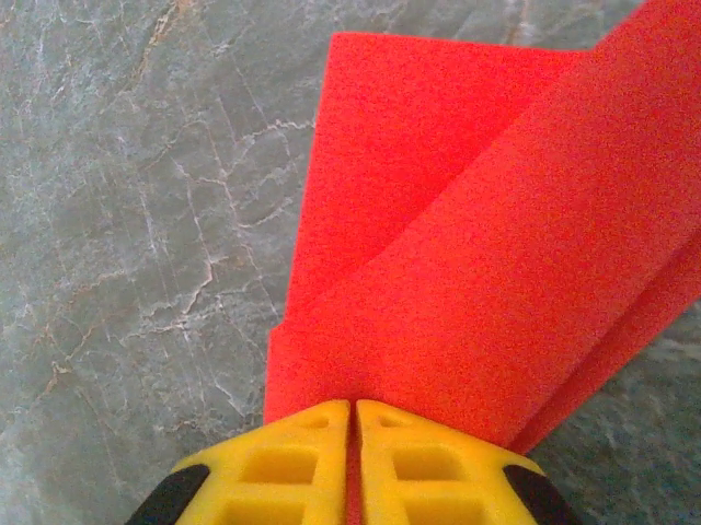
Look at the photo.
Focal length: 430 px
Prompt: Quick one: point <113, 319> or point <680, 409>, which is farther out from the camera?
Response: point <113, 319>

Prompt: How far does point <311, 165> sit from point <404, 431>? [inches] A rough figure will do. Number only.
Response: 2

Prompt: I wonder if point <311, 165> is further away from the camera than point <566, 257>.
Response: yes

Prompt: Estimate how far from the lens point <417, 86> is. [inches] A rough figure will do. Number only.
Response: 3

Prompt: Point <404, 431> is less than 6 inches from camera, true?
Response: yes

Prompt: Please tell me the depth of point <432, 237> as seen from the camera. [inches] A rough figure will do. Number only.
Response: 3

